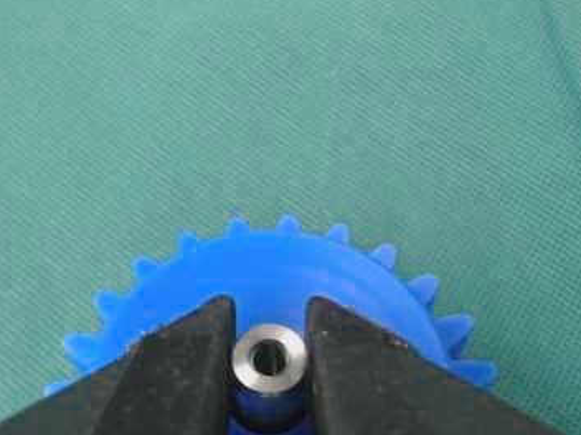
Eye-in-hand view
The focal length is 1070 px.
Which sits further from the lens, point column 474, row 313 or point column 494, row 419?
That would be point column 474, row 313.

Please give distance of point column 307, row 162 from point column 12, row 371.
8 cm or so.

Check whether the distance from the camera to point column 443, row 247 exceeds 40 cm. (Y/N)
N

Given point column 307, row 162 and point column 372, row 376, return the one closer to the camera.
It's point column 372, row 376.

the depth at point column 14, row 211?
Somewhere near 23 cm.

Distance of point column 12, row 371 from the lens?
Roughly 22 cm.

How far is point column 372, row 376 from point column 474, row 313?
approx 10 cm

